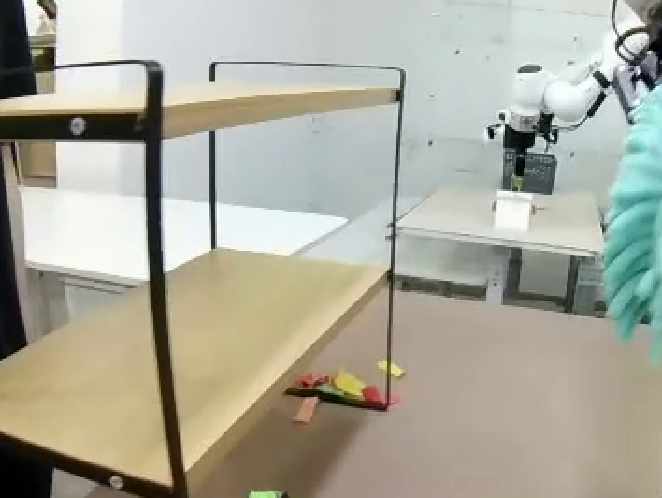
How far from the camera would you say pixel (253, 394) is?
Somewhere near 0.415 meters.

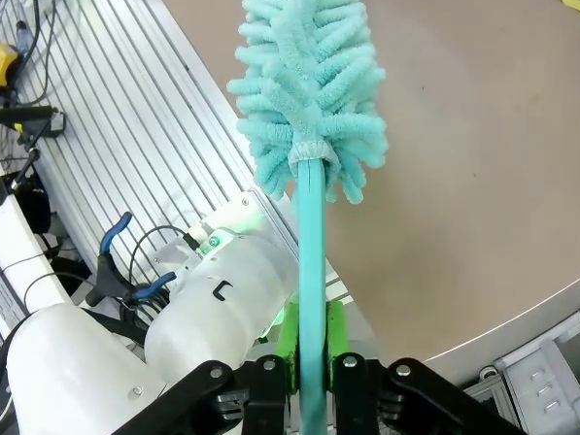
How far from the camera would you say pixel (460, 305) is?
Somewhere near 0.365 meters.

